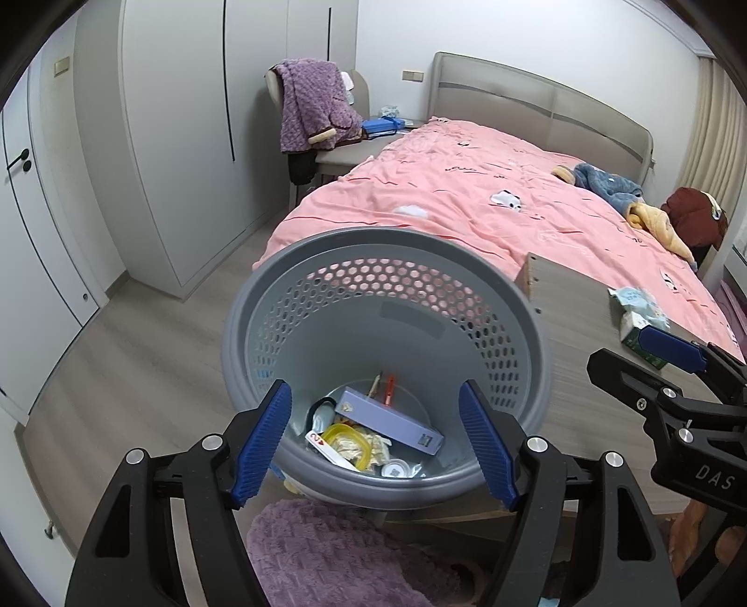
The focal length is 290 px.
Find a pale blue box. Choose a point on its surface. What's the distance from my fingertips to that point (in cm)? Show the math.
Where the fingertips would meet: pixel (374, 394), depth ≈ 13.1 cm
Pale blue box: pixel (390, 420), depth ≈ 35.7 cm
Ahead = object depth - fingertip depth = 35.7 - 13.1 = 22.6 cm
Right of the fingertips ≈ 1.9 cm
Down from the fingertips ≈ 9.7 cm
Distance = sqrt(ahead^2 + right^2 + down^2) = sqrt(22.6^2 + 1.9^2 + 9.7^2) = 24.7 cm
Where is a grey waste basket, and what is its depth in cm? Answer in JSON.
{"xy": [387, 262], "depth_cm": 32.1}
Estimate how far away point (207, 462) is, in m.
0.063
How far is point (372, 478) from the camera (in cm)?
13.4
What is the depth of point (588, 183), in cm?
90.9
